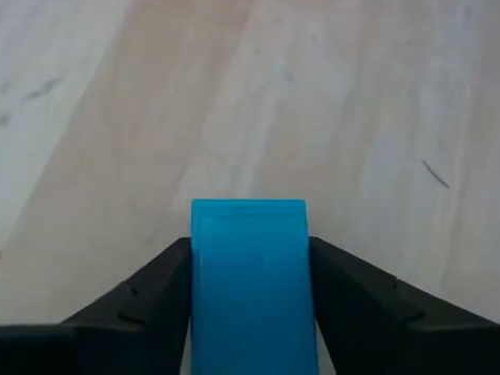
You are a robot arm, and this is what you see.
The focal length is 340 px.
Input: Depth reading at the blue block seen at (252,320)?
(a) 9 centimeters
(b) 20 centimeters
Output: (a) 9 centimeters
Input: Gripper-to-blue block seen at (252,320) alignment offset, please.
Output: 0 centimeters right, 1 centimeter down
